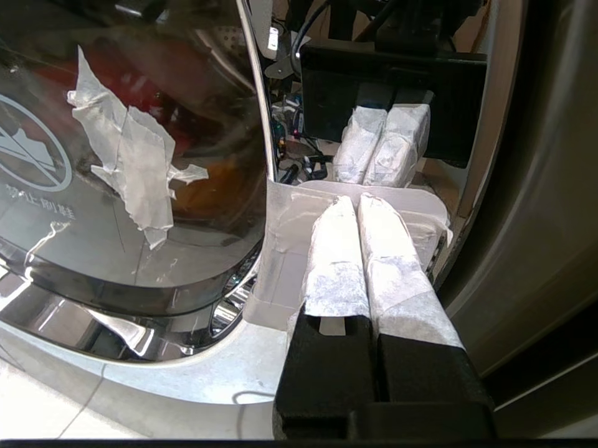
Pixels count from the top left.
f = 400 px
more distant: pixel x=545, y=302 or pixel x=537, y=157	pixel x=545, y=302
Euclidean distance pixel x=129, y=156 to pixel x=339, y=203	11.7 centimetres
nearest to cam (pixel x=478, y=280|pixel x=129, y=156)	pixel x=478, y=280
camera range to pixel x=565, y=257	15.8 centimetres
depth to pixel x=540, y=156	12.4 centimetres
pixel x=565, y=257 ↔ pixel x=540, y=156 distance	5.8 centimetres
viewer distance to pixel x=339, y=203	14.0 centimetres
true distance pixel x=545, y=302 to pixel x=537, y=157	9.0 centimetres
